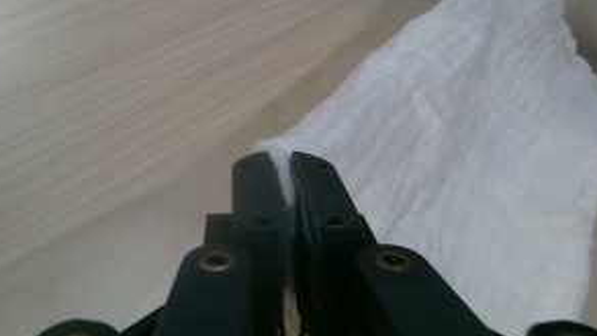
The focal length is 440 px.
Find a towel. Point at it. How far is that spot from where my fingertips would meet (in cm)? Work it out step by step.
Where the fingertips would meet: pixel (277, 187), depth: about 11.2 cm
Towel: pixel (473, 132), depth: about 19.6 cm
Ahead = object depth - fingertip depth = 19.6 - 11.2 = 8.4 cm
Right of the fingertips: about 9.5 cm
Down from the fingertips: about -1.9 cm
Straight-line distance = sqrt(ahead^2 + right^2 + down^2) = sqrt(8.4^2 + 9.5^2 + (-1.9)^2) = 12.8 cm
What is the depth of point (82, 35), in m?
0.202
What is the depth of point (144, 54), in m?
0.205
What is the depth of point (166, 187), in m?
0.164
